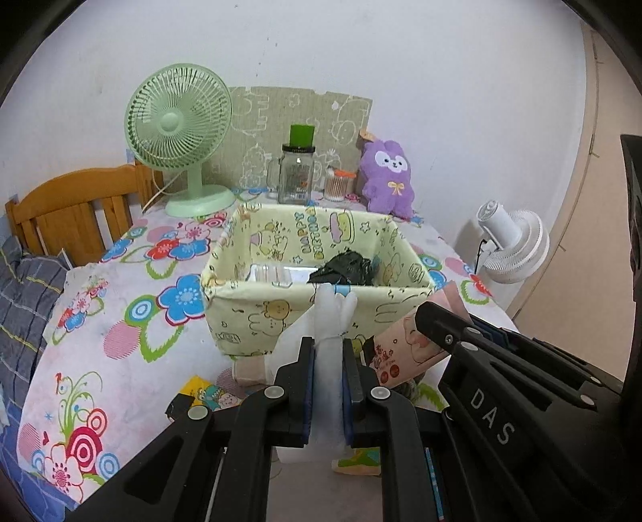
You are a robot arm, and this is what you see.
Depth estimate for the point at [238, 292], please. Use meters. 0.167 m
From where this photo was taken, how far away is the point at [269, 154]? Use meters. 0.575 m
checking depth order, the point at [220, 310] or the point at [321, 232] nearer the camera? The point at [220, 310]
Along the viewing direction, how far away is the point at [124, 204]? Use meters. 0.528 m
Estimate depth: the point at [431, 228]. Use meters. 0.561 m
